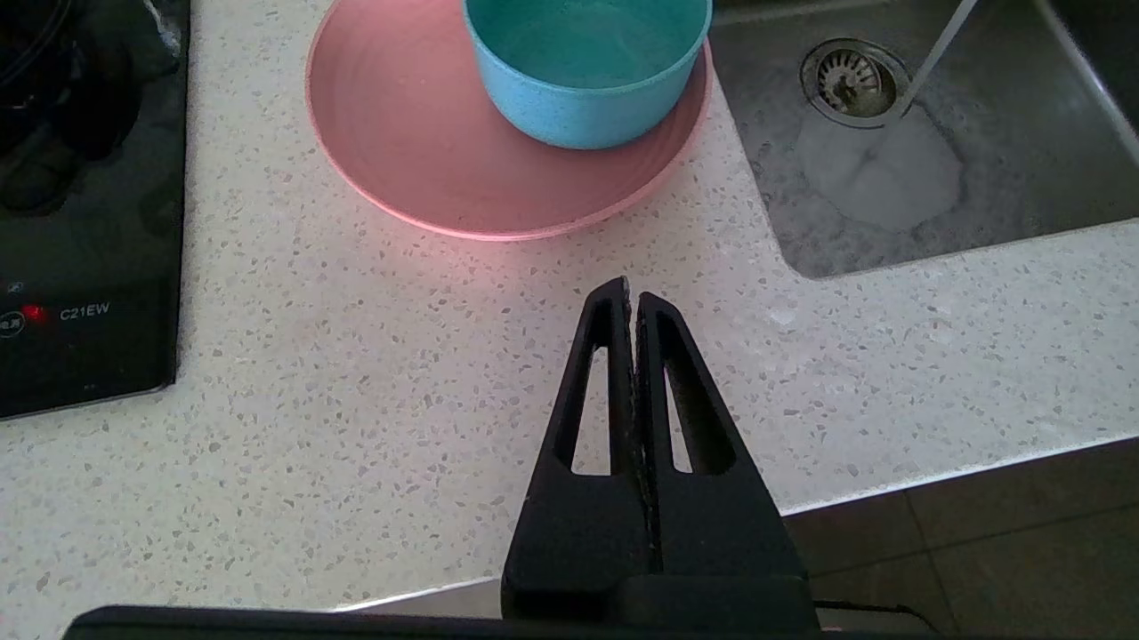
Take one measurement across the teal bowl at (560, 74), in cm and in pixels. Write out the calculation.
True size ≈ 9.4 cm
Endpoints: (480, 74), (689, 74)
Apparent size = 689 − 480 = 209 px
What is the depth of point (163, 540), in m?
0.241
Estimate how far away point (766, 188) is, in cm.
30.1
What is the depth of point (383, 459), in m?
0.253
